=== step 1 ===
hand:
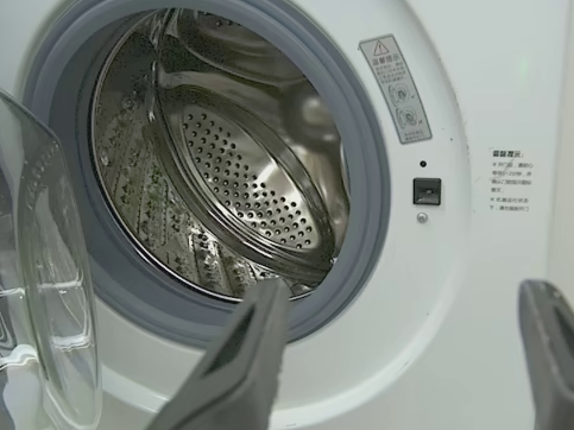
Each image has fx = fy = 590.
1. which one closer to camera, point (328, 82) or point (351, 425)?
Point (328, 82).
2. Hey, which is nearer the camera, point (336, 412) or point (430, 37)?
Point (430, 37).
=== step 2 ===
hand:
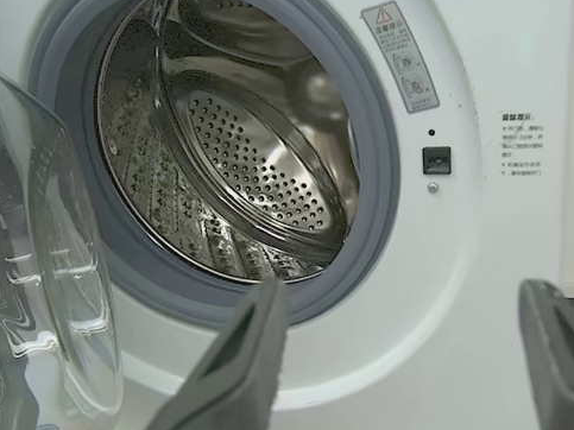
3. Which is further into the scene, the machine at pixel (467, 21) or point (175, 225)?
Point (175, 225).
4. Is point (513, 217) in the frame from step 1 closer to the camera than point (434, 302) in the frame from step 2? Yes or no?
Yes.
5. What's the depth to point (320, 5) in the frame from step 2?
45.8 centimetres.
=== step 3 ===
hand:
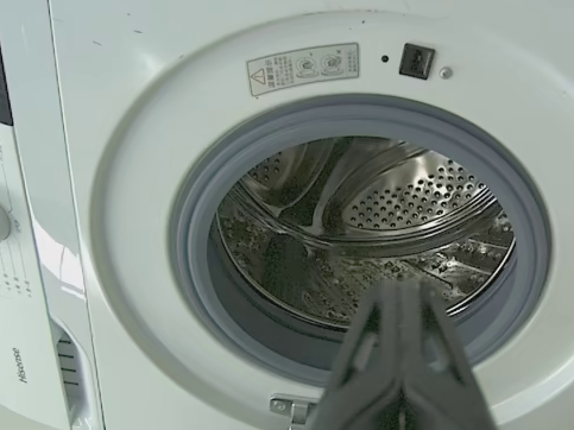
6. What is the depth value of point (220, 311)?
59.3 centimetres.
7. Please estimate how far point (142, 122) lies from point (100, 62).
5.4 centimetres.
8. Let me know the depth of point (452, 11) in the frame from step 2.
40.3 centimetres.
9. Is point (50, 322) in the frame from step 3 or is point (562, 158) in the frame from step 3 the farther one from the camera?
Point (50, 322) in the frame from step 3.
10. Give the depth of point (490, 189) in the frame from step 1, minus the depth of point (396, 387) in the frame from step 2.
-10.3 centimetres.
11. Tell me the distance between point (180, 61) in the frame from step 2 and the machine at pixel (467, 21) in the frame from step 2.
61.4 centimetres.
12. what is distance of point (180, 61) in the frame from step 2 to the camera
94.0 centimetres.
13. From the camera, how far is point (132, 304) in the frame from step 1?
61.4 centimetres.
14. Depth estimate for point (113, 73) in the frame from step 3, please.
44.7 centimetres.
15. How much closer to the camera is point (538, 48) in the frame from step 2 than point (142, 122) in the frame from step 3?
8.9 centimetres.
